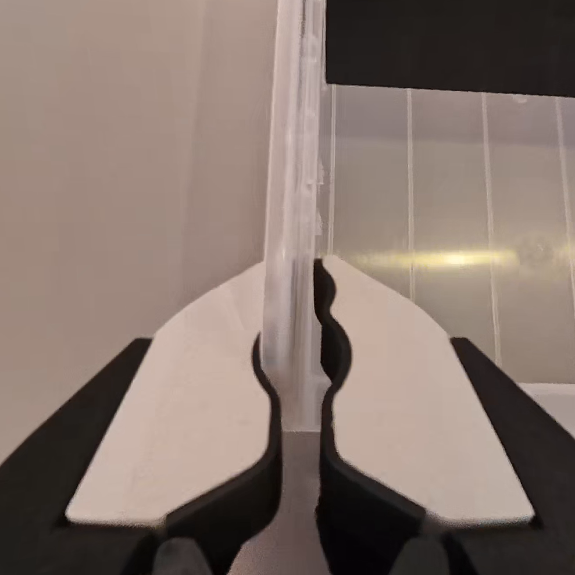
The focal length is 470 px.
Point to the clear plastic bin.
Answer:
[296, 102]

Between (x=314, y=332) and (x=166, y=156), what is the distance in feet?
0.36

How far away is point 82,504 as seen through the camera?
0.07 metres

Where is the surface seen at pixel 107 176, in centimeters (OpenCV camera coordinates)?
(-7.7, -4.8, 20.6)

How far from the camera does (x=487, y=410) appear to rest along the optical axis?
0.252 feet

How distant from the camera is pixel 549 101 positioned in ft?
0.70

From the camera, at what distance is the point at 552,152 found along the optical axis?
206 mm

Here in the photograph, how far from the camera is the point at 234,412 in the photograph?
78mm

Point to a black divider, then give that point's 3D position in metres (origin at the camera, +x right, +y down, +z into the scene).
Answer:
(565,11), at (0.102, -0.101, 0.169)

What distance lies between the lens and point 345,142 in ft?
0.68

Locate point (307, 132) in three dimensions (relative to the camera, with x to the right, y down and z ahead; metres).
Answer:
(0.005, -0.040, 0.123)

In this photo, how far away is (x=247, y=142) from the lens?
21.0 cm

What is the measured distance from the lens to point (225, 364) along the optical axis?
0.291 ft
